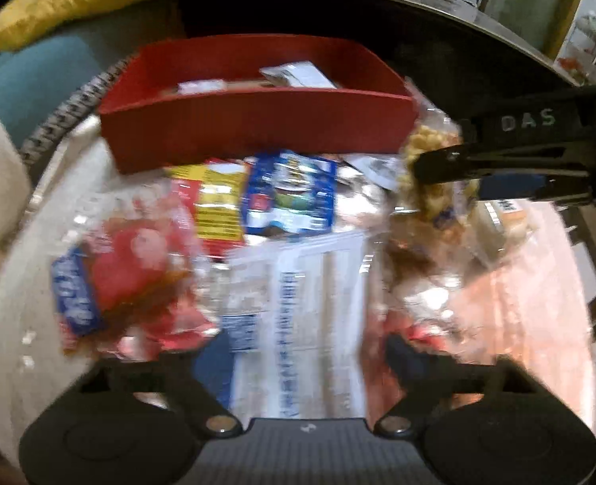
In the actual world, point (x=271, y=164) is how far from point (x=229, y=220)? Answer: 66 millimeters
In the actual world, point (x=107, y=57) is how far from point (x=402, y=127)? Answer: 347 millimeters
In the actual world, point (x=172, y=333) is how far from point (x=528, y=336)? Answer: 270 millimeters
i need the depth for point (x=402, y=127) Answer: 258 millimeters
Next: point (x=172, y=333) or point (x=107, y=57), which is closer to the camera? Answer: point (x=172, y=333)
